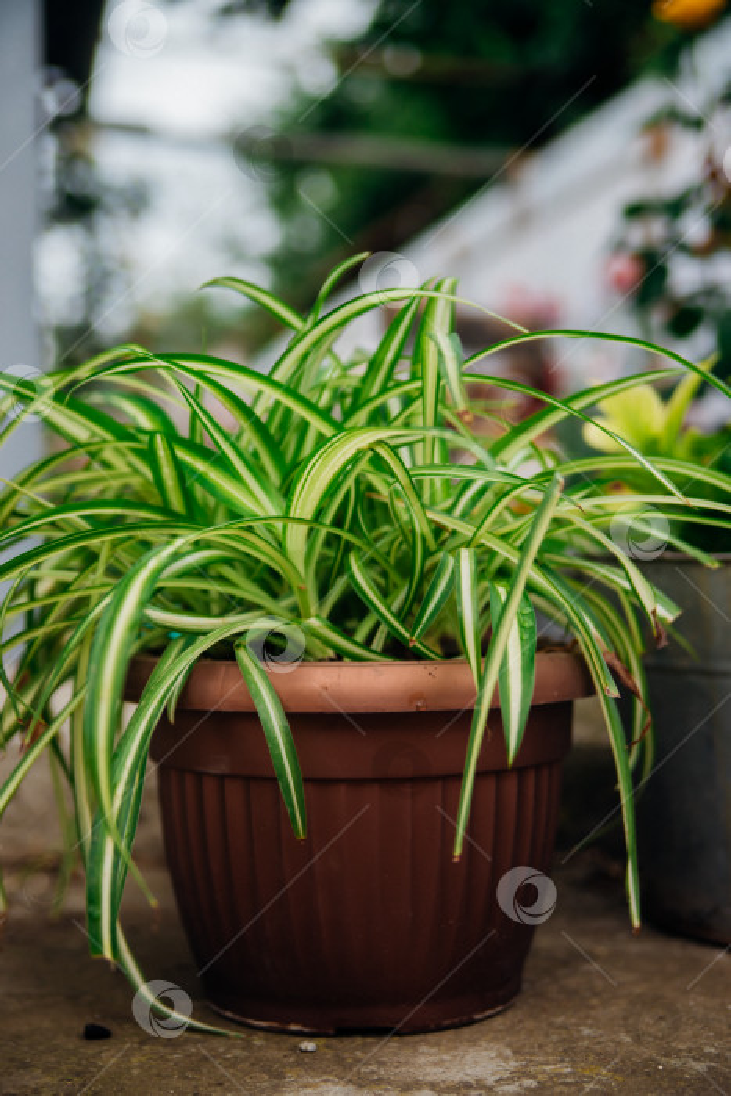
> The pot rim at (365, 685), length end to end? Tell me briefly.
236 millimetres.
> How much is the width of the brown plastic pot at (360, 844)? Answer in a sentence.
My estimate is 203 millimetres.
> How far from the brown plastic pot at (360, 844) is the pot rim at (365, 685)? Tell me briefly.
Close to 87 millimetres.
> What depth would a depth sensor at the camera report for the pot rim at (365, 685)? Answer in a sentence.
I'd estimate 766 millimetres.
